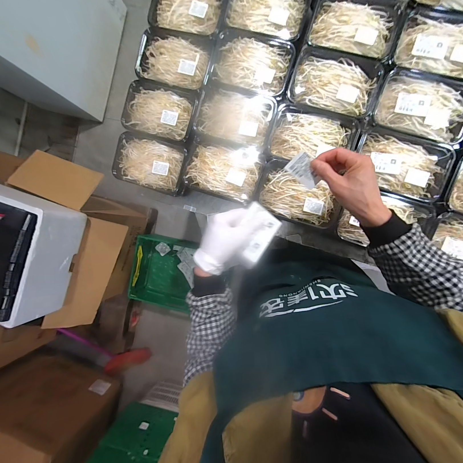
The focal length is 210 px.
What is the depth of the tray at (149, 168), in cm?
53.8
